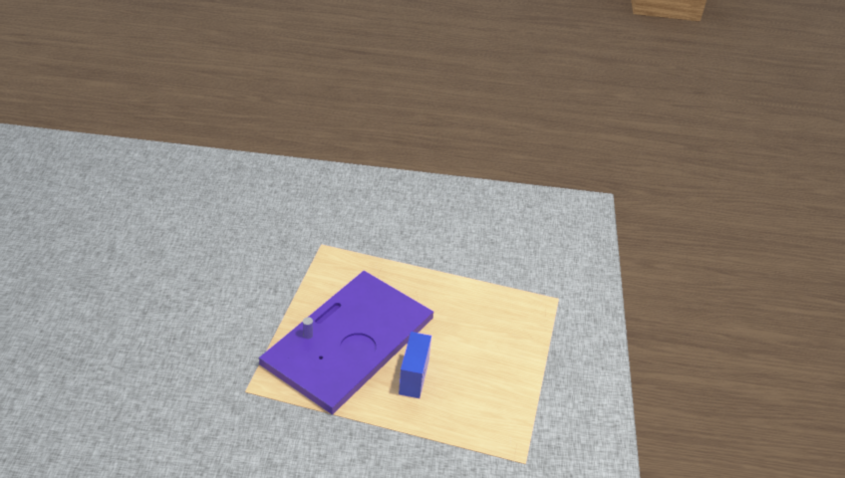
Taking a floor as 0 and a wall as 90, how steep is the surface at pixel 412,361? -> Around 0°
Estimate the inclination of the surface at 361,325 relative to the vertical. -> Around 90°
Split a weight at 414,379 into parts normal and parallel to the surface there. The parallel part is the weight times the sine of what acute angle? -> Around 90°
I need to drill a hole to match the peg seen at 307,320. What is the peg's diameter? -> Around 1.3cm
